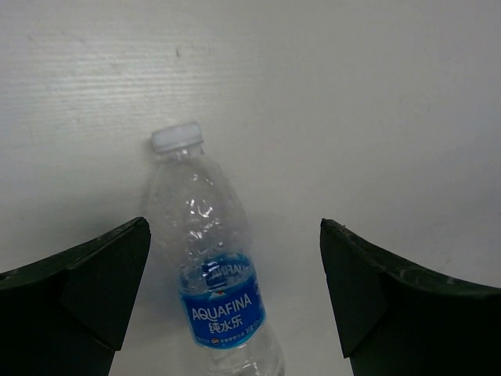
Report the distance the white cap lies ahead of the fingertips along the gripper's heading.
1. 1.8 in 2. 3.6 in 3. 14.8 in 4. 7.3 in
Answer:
2
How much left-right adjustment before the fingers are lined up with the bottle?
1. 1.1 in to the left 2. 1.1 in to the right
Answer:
1
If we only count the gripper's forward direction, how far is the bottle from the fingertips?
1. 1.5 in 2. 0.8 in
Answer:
1
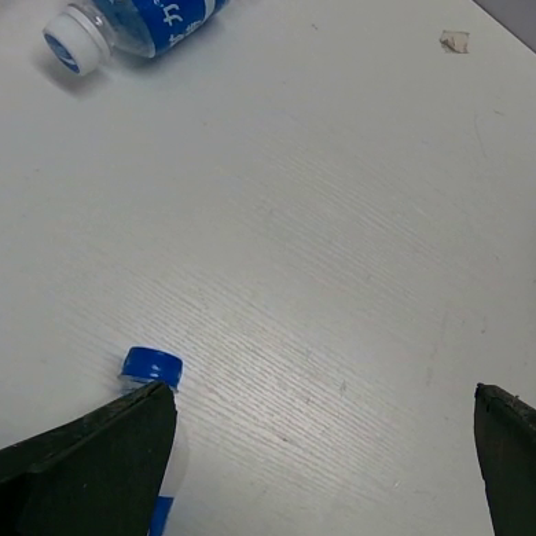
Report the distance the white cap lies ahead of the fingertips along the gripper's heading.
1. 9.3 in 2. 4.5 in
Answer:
1
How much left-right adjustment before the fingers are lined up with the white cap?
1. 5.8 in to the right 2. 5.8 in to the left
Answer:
2
